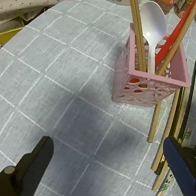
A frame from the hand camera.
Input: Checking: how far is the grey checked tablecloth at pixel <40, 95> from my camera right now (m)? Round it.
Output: 0.23 m
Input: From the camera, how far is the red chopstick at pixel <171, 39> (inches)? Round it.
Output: 7 in
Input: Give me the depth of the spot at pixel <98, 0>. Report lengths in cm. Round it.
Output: 33 cm
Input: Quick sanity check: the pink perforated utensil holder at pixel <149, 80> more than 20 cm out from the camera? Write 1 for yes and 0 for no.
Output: 0
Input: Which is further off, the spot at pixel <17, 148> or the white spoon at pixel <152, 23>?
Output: The spot at pixel <17, 148>
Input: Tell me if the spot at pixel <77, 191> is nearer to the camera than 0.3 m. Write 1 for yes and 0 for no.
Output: 1
